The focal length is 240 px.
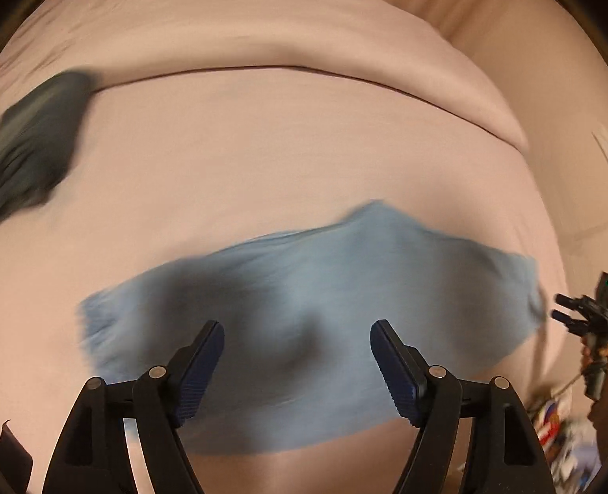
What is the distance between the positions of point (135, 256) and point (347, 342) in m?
0.205

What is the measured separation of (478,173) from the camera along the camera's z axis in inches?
14.40

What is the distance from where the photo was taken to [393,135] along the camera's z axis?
31.5 cm

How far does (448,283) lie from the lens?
0.835 ft

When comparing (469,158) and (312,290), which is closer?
(312,290)

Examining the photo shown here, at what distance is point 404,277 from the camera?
0.240m

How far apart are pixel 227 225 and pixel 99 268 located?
0.458 ft

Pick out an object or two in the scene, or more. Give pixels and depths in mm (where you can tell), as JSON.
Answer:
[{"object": "pink bed", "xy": [285, 155], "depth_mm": 250}, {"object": "dark garment", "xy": [33, 143]}]

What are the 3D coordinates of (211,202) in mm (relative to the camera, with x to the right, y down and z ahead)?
(-86, -42, 212)

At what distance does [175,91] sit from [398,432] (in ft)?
1.687

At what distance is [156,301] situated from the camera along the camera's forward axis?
166 millimetres

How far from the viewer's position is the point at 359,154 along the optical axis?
11.00 inches

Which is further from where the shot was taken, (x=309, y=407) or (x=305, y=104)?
(x=305, y=104)

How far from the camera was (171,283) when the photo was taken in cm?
17.7

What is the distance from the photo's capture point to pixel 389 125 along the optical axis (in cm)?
32.1

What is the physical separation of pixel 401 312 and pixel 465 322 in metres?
0.108

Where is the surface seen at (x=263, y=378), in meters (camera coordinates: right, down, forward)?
(-0.032, 0.106, 0.174)

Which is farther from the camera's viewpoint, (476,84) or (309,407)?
(476,84)
